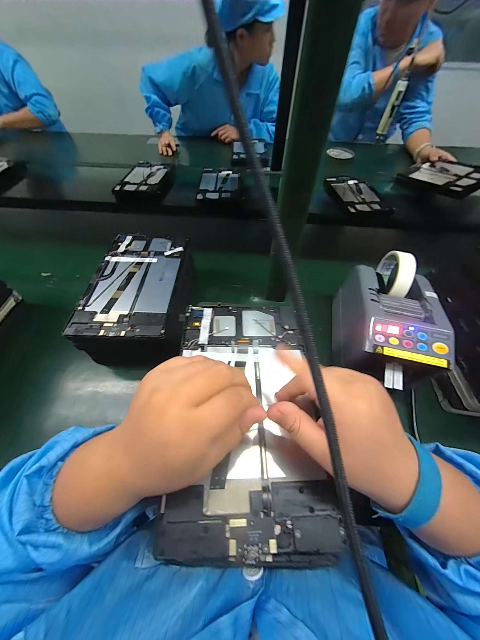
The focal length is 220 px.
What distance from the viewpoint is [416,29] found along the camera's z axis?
2.904ft

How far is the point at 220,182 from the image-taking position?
31.07 inches

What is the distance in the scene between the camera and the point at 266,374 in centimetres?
25.3

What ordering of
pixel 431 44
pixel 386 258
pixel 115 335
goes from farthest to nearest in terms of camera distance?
1. pixel 431 44
2. pixel 386 258
3. pixel 115 335

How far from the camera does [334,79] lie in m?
0.22

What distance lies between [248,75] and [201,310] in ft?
3.88

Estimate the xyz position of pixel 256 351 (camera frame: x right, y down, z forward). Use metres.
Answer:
(0.019, 0.038, 0.267)

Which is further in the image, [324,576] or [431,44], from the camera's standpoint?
[431,44]

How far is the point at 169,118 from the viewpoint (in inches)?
40.45

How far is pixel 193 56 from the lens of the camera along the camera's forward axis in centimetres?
89.9

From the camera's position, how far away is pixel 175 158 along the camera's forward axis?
1.03 metres

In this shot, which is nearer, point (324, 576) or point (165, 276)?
point (324, 576)

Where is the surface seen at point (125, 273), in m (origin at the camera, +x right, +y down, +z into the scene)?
(-0.203, -0.081, 0.398)

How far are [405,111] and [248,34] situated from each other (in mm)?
744

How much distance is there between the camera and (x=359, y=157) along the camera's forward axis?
119.2cm

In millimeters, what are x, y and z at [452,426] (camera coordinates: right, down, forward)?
(333, 168, 352)

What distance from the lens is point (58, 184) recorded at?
1.65 m

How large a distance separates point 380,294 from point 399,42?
4.325ft

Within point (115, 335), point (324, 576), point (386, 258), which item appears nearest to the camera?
point (324, 576)

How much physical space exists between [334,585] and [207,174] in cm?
101.1

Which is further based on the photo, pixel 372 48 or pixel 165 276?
pixel 372 48

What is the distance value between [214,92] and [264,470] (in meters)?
1.44

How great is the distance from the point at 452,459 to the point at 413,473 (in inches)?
3.43
